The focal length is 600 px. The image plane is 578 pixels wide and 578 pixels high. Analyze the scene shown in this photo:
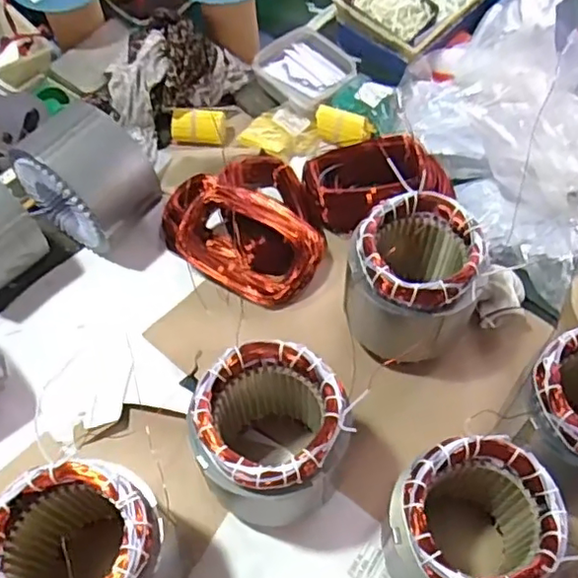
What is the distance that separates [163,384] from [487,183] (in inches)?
21.37

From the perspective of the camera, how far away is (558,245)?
2.652 feet

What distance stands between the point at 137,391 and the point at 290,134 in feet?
1.548

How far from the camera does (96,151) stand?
78.5 cm

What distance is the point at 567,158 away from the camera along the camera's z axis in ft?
2.505

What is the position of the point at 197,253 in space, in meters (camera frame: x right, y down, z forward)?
(-0.122, -0.044, 0.835)

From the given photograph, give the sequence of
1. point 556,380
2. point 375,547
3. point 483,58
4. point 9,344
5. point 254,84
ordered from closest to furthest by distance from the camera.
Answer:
point 556,380 → point 375,547 → point 9,344 → point 483,58 → point 254,84

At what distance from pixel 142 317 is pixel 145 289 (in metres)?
0.048

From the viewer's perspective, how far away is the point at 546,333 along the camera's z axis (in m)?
0.773

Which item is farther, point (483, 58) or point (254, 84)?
point (254, 84)

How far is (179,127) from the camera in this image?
3.182 ft

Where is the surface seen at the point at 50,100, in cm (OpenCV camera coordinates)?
(-35.9, -28.0, 98.2)

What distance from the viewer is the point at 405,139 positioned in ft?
2.888

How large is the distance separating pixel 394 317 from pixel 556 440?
0.716 ft

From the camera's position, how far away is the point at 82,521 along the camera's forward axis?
63.7cm

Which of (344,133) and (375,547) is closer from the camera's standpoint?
(375,547)

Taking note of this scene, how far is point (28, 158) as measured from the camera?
0.768 metres

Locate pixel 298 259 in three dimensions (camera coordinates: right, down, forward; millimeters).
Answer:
(13, -35, 792)

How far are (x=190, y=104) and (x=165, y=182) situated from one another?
0.139 meters

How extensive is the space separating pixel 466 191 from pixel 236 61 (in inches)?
17.13

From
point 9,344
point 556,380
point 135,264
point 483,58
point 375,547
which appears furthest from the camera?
point 483,58

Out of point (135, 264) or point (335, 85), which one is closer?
point (135, 264)

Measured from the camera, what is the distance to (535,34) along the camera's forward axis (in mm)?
878
